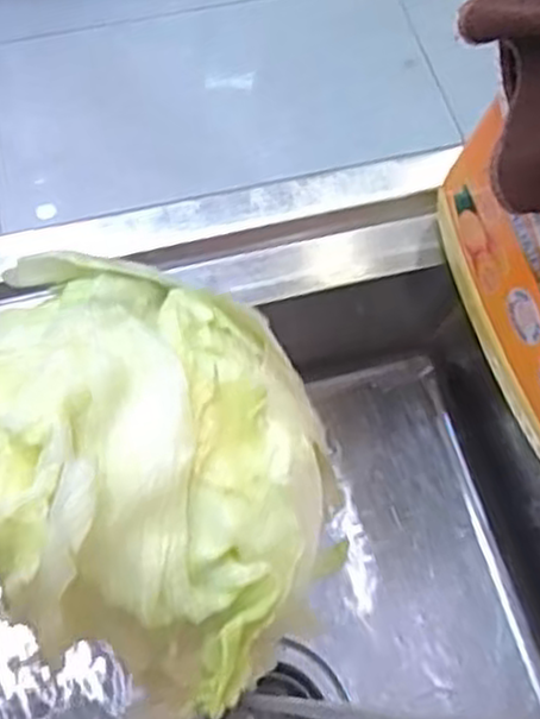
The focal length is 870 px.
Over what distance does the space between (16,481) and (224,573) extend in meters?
0.066

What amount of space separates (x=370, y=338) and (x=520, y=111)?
31.1 cm

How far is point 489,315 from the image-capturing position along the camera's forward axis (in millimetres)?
479

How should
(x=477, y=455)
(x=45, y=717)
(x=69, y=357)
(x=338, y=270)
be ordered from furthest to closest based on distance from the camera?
1. (x=477, y=455)
2. (x=45, y=717)
3. (x=338, y=270)
4. (x=69, y=357)

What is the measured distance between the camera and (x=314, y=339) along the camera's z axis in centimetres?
64.2

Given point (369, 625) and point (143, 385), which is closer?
point (143, 385)

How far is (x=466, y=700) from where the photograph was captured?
65.6cm

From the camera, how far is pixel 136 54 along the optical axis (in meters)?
1.466

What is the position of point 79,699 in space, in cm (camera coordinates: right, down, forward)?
(-13.1, 22.5, 63.0)

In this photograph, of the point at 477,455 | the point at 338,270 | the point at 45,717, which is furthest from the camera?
the point at 477,455

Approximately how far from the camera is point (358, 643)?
667mm

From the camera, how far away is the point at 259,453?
26.4cm

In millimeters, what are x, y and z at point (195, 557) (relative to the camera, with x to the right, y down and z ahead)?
(-22, 55, 262)

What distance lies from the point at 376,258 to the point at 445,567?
271 millimetres

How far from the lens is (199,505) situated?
0.260 m

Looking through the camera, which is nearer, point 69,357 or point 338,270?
point 69,357

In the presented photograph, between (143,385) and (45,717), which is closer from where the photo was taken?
(143,385)

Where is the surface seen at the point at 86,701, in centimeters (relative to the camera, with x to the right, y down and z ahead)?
(-12.6, 22.6, 63.0)

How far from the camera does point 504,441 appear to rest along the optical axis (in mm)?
656

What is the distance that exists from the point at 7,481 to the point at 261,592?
7.9 cm

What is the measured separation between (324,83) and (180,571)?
1.335 m

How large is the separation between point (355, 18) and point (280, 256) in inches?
44.31

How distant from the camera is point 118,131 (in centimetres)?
144.8
